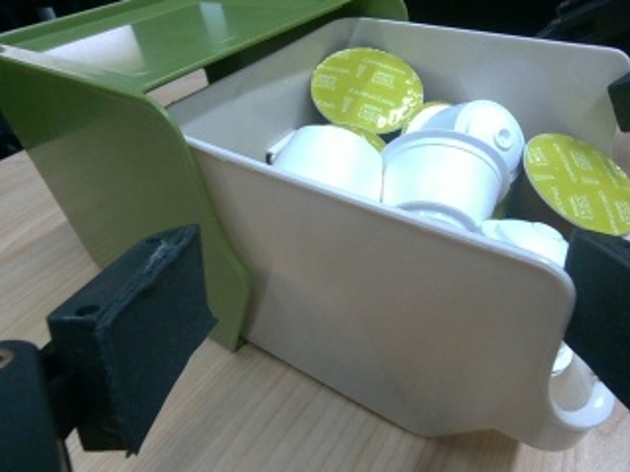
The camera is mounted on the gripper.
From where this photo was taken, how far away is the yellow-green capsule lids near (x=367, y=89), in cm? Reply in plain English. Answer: That's 20 cm.
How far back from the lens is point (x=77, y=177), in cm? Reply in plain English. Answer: 19 cm from the camera.
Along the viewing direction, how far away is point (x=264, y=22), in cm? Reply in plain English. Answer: Looks like 18 cm.
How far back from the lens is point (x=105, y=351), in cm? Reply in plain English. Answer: 7 cm or so.
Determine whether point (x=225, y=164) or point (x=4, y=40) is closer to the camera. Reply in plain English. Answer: Going with point (x=225, y=164).
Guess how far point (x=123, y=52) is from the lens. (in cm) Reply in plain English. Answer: Its depth is about 17 cm.
